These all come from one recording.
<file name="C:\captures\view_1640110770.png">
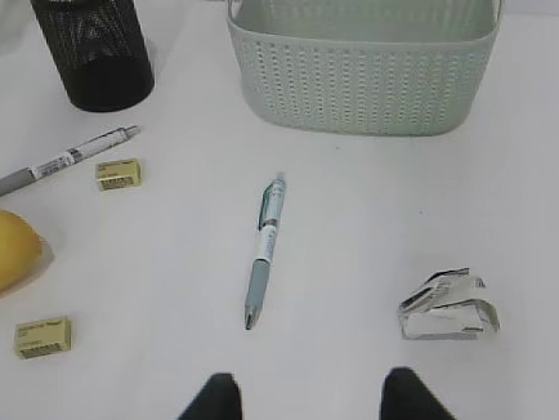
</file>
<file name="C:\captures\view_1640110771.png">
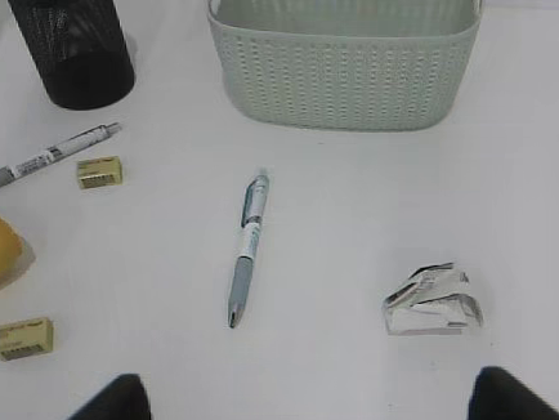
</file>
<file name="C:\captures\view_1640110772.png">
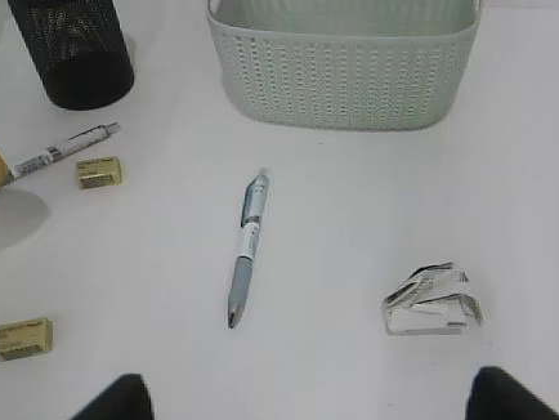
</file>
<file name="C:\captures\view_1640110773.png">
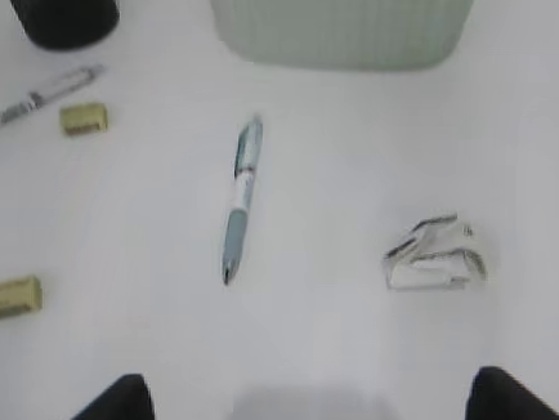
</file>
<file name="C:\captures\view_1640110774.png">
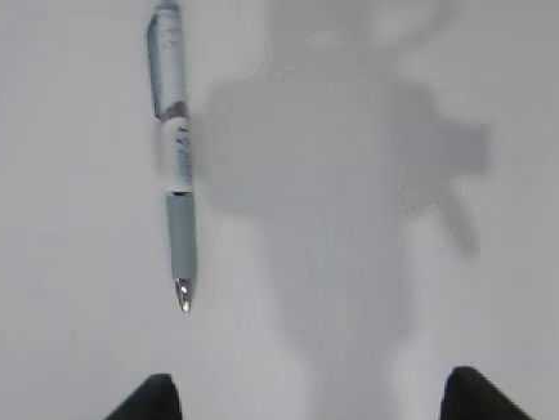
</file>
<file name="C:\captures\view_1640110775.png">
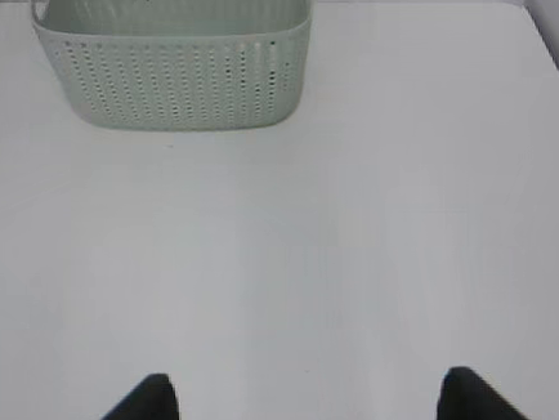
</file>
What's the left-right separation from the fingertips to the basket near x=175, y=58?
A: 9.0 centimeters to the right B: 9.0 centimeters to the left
B

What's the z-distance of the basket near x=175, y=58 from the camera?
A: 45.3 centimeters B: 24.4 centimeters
A

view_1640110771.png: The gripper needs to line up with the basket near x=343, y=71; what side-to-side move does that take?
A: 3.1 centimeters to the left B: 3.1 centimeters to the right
B

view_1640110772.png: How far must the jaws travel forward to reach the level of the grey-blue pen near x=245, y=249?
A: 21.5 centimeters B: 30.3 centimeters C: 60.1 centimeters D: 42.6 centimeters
B

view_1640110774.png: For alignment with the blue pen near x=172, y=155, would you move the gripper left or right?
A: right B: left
B

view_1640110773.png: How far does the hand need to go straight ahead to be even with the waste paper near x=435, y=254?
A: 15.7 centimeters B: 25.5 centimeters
B

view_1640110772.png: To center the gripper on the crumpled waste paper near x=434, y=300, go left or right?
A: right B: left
A

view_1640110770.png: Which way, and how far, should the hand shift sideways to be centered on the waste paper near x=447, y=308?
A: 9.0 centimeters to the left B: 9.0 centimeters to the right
B

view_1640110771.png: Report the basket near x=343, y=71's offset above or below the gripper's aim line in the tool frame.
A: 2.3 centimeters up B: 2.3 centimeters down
A

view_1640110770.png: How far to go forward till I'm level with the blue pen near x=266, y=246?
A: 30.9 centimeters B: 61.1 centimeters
A

